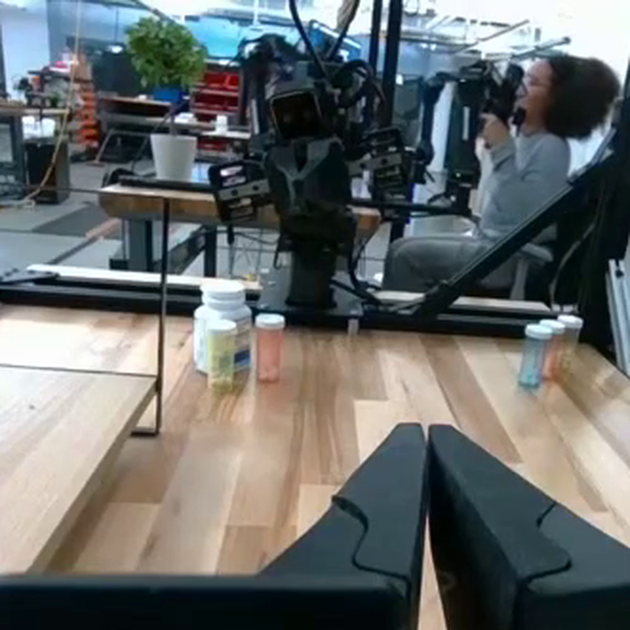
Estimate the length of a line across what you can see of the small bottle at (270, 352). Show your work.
True size ≈ 6.6 cm
Edge pixels: (270, 315), (270, 381)
Size in pixels = 381 - 315 = 66 px
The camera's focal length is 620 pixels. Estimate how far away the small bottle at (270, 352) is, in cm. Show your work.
Distance = focal length · true size / size in pixels = 620 · 6.6 / 66 = 62.0 cm
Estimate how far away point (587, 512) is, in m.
0.44
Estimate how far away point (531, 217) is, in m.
0.75
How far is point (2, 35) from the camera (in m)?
3.92
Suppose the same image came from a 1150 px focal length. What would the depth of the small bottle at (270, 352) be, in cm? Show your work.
Distance = focal length · true size / size in pixels = 1150 · 6.6 / 66 = 115.0 cm
